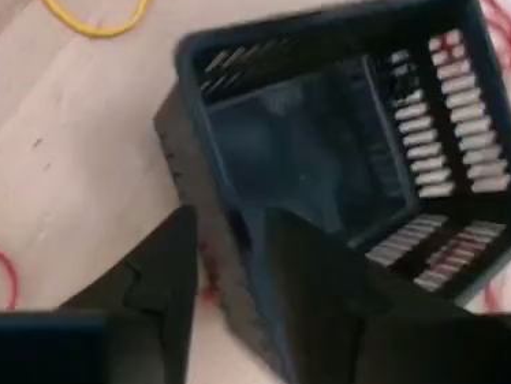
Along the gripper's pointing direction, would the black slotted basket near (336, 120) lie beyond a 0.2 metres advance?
no
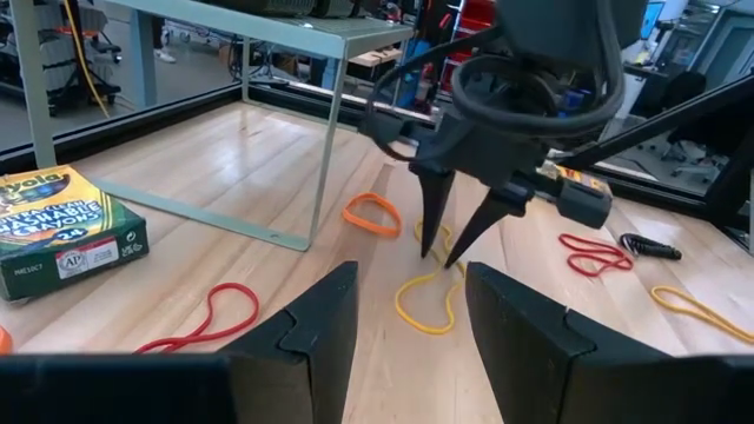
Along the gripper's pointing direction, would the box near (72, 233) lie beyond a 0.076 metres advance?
yes
